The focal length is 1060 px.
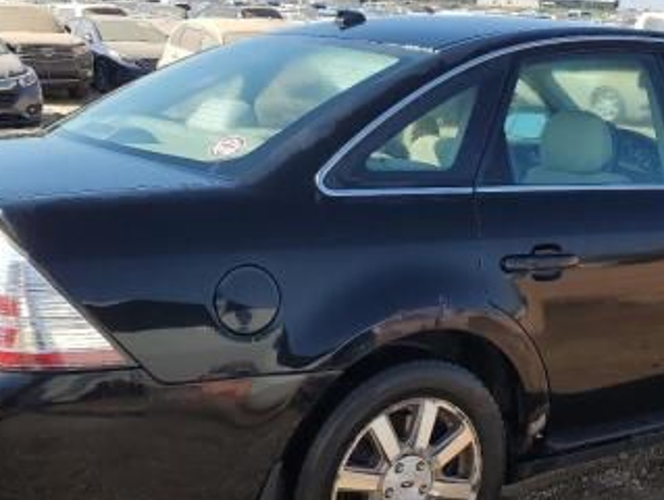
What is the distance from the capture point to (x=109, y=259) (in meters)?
2.60

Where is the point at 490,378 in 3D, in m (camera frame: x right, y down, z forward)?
(0.49, 0.39, 3.25)

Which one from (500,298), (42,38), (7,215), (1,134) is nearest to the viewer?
(7,215)

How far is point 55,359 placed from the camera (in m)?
2.54

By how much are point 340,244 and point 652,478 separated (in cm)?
190

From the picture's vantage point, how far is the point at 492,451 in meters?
3.17

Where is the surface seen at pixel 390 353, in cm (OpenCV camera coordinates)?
(17, 29, 299)

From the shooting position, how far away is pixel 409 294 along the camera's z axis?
115 inches

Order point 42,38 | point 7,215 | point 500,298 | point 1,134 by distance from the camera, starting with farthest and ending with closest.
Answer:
point 42,38, point 1,134, point 500,298, point 7,215

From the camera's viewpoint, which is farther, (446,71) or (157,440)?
(446,71)

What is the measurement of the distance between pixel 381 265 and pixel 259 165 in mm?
431

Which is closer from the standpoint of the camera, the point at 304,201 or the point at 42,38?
the point at 304,201

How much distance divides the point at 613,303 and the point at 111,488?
163 centimetres

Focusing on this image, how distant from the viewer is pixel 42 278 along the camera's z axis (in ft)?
8.40

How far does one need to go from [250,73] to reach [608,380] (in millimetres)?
1562

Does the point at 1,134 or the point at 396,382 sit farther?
the point at 1,134

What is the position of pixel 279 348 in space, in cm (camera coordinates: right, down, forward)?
(-13, 25, 273)

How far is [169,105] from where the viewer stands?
3.64 meters

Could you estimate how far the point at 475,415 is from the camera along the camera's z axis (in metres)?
3.10

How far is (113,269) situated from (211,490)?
24.7 inches

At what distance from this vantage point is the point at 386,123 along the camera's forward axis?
3.07m

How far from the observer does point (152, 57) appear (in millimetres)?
18223

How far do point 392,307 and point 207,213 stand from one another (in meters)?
0.56
